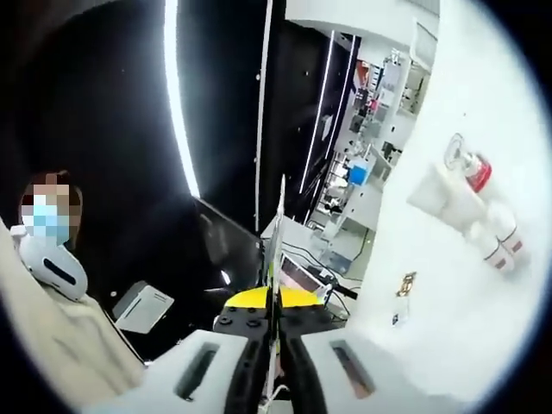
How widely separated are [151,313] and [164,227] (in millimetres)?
1489

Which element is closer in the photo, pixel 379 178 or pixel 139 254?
pixel 139 254

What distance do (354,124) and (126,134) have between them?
5.21 m

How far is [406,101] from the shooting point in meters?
2.89

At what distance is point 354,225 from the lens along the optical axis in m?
3.54

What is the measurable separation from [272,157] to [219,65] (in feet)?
7.39

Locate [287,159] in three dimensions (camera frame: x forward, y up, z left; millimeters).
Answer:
(4200, 1128, -328)

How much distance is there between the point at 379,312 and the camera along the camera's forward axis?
38.5 centimetres

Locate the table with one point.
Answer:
(483, 310)

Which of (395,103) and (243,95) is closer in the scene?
(395,103)

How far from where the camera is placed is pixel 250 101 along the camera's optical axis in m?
2.41

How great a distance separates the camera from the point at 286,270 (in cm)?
80.2

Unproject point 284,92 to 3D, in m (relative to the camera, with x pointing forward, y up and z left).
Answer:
(2.934, 2.146, -0.196)

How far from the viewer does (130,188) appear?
1.56 m

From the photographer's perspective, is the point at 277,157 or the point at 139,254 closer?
the point at 139,254

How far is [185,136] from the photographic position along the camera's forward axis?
167.7cm

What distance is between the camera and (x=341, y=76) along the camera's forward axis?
414.2 centimetres

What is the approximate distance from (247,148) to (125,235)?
90.10 inches

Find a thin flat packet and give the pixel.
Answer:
[276,241]
